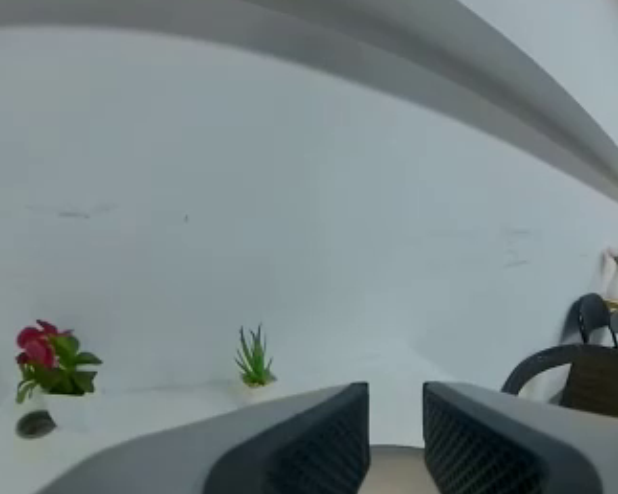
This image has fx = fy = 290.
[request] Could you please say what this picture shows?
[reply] A robot gripper's view of a white wall with two small potted plants in front of it and dark chairs off to the right.
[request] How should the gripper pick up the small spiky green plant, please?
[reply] Gently by its pot, avoiding the leaves.
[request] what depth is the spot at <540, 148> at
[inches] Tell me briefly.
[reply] Close to 29.6 in.
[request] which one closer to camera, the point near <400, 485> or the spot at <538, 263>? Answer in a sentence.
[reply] I'd say the point near <400, 485>.
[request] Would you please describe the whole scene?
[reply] A gripper with two dark, textured fingers reaches in from the bottom of the view, facing a plain white wall with a few faint scuffs. A plant with red flowers or leaves stands at the lower left, and a small spiky green plant is nearer the middle. Dark chairs are partly visible at the right edge.
